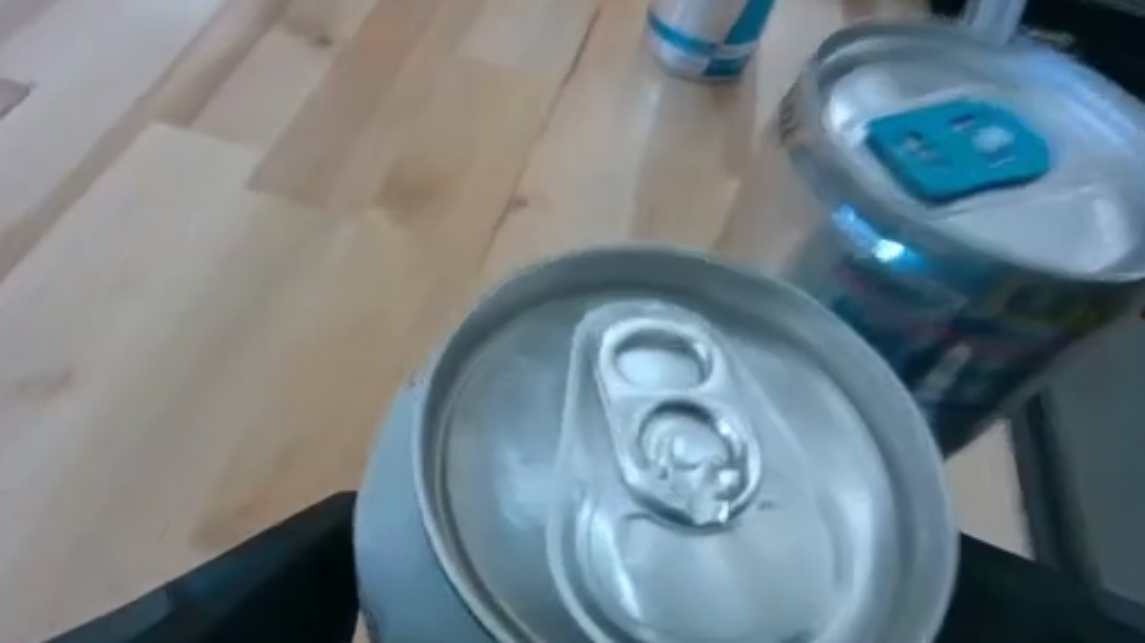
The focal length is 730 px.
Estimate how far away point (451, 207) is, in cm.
26.2
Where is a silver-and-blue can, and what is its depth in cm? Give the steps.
Position in the image: (991, 202)
Endpoints: (830, 36), (1096, 333)
Span in pixels = √((1096 − 830)² + (333 − 36)²) = 399 px
Real span ≈ 5.2 cm
Depth = focal length × real span ÷ span in pixels = 730 × 5.2 ÷ 399 = 9.5 cm
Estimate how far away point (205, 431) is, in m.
0.198
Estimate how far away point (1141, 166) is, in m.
0.091
